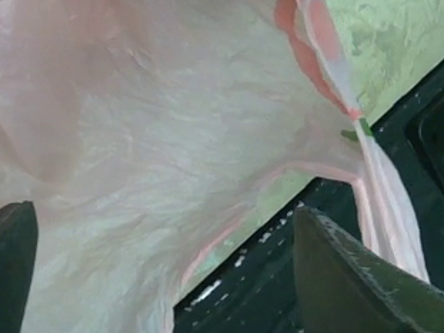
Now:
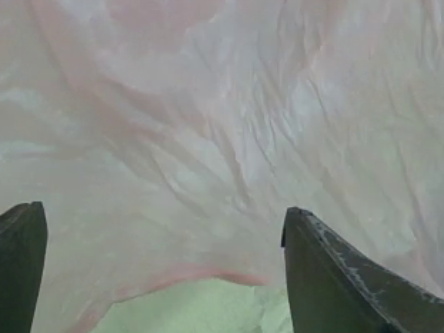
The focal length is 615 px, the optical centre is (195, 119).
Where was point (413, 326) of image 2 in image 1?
on the gripper
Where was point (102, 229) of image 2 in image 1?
out of view
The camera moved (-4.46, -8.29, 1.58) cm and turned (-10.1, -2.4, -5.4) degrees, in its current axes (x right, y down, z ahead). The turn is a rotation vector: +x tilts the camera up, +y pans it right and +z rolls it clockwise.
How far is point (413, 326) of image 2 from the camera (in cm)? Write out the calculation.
Match in image 1: it moves with the camera, so can't triangulate
Depth by eye ≈ 7.8 cm
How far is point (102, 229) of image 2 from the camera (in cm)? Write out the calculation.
Match in image 1: out of view, so can't triangulate
Depth by eye ≈ 22.7 cm
